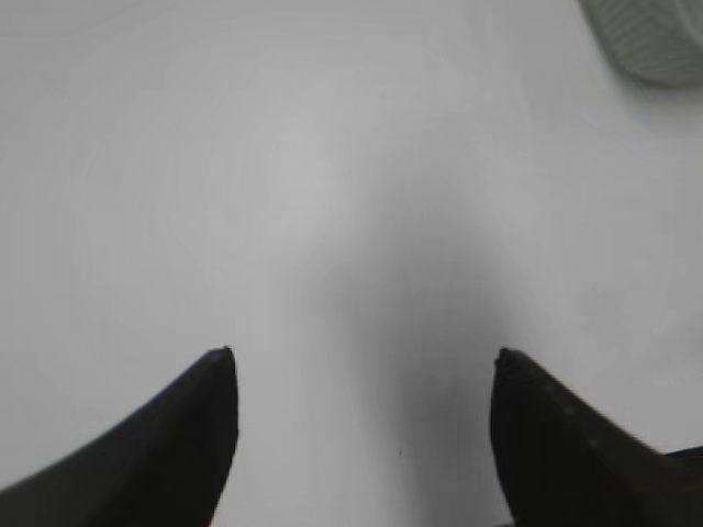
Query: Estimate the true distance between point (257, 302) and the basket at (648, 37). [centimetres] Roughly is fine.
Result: Approx. 25 cm.
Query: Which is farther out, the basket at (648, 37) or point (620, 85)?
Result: Point (620, 85).
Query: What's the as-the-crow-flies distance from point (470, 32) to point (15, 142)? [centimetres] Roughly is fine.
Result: Approx. 27 cm.
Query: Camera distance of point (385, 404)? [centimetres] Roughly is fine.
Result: Approx. 33 cm.
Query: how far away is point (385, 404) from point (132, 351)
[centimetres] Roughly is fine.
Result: Approx. 15 cm.
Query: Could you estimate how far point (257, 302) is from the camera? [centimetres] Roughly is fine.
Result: Approx. 32 cm.
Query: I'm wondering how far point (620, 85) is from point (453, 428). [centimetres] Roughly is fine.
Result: Approx. 23 cm.
